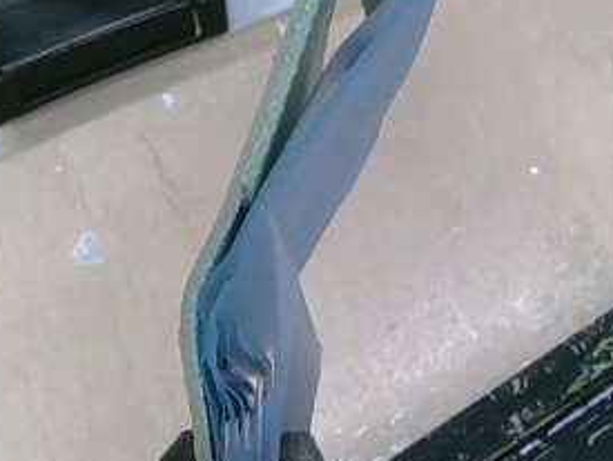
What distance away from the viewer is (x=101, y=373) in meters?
0.426

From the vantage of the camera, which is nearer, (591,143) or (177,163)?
(177,163)

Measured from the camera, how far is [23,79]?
38.3 centimetres

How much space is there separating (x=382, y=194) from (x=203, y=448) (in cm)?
37.0

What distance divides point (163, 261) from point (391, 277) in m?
0.124

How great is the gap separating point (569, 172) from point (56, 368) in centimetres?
30.8

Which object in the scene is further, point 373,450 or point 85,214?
point 373,450

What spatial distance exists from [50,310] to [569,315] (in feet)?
0.964

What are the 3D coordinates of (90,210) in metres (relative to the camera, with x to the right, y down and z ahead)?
(-0.106, -0.009, 0.428)

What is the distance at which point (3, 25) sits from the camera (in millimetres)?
415

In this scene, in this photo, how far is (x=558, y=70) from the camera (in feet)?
1.676

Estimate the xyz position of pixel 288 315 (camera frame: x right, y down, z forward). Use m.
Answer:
(-0.003, 0.013, 0.132)

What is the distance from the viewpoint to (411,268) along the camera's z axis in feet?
1.570

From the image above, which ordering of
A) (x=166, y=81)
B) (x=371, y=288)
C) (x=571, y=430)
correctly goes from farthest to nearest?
(x=571, y=430)
(x=371, y=288)
(x=166, y=81)

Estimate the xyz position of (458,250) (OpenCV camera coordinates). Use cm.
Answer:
(8.5, 1.2, 48.8)

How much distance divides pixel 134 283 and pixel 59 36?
0.124 m

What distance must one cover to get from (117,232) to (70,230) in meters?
0.023

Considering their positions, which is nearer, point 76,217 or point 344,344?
point 76,217

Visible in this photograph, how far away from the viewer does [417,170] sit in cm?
48.2

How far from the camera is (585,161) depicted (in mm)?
515

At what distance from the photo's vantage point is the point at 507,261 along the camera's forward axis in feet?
1.631

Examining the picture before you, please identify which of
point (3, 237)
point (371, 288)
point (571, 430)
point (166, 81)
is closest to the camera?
point (3, 237)

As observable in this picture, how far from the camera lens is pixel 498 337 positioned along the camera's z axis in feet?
1.622
